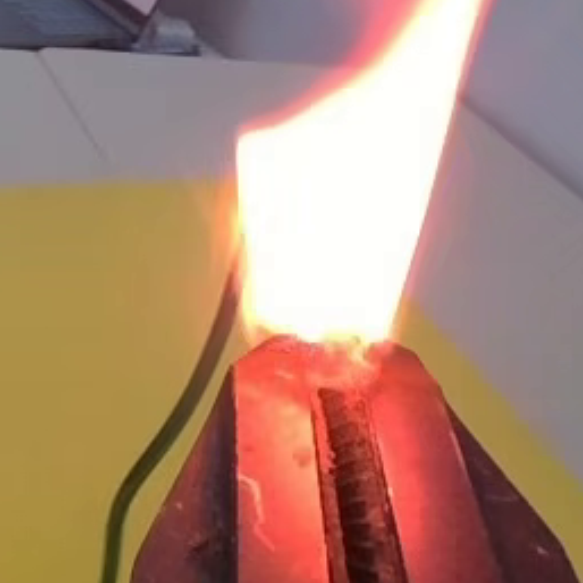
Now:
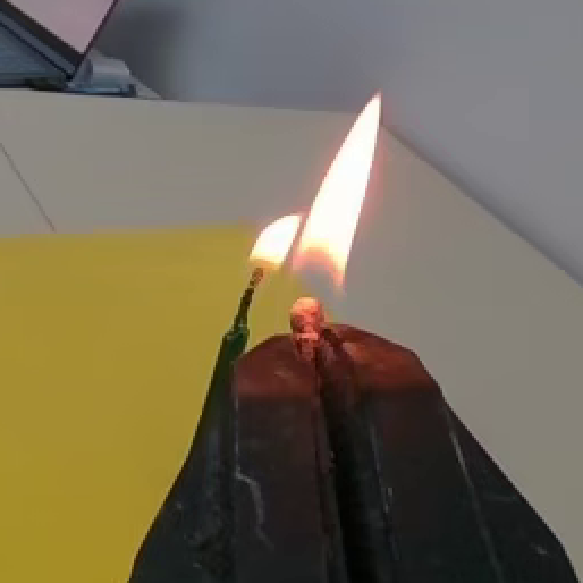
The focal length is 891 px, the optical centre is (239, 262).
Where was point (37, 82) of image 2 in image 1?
[104, 43]
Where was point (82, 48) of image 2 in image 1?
[147, 10]
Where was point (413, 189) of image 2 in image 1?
[467, 145]
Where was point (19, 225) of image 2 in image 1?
[86, 174]
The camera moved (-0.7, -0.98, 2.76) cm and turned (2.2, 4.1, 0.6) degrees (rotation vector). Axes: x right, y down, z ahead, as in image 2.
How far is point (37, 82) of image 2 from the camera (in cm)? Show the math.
Same point in image 1: (104, 43)
Lens distortion: small
Corrected for the turn = (104, 43) rotated by (-2.2, -4.1, -0.6) degrees = (37, 78)
Disparity in y = 78 - 82 = -4 px, too small to triangulate
Estimated depth ≈ 100.2 cm
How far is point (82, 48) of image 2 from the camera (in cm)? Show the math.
Same point in image 1: (147, 10)
Lens distortion: small
Corrected for the turn = (147, 10) rotated by (-2.2, -4.1, -0.6) degrees = (81, 46)
Disparity in y = 46 - 48 = -2 px, too small to triangulate
Estimated depth ≈ 105.1 cm
